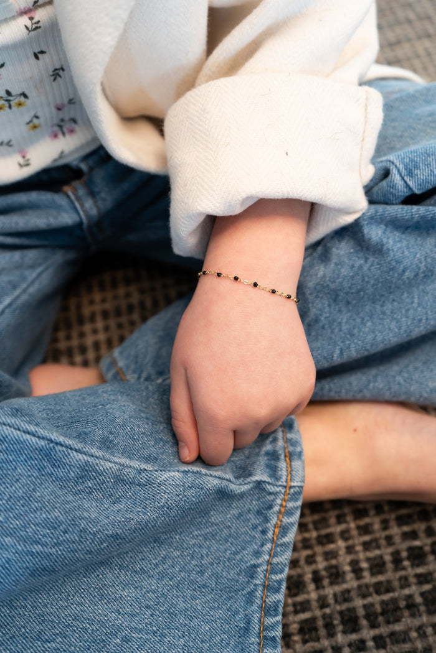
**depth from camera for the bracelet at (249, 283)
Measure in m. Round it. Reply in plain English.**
From where the picture was taken, the bracelet at (249, 283) is about 0.36 m away.

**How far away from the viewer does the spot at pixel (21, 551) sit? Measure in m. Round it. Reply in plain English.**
The spot at pixel (21, 551) sits 0.32 m from the camera.

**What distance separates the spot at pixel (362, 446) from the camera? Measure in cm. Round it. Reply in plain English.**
The spot at pixel (362, 446) is at a depth of 44 cm.

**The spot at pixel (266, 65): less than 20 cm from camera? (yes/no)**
No.

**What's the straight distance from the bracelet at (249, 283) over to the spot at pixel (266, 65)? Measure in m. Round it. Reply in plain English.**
The estimated distance from the spot at pixel (266, 65) to the bracelet at (249, 283) is 0.11 m.

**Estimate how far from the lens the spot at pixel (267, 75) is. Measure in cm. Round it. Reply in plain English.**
Seen from the camera, the spot at pixel (267, 75) lies at a depth of 36 cm.

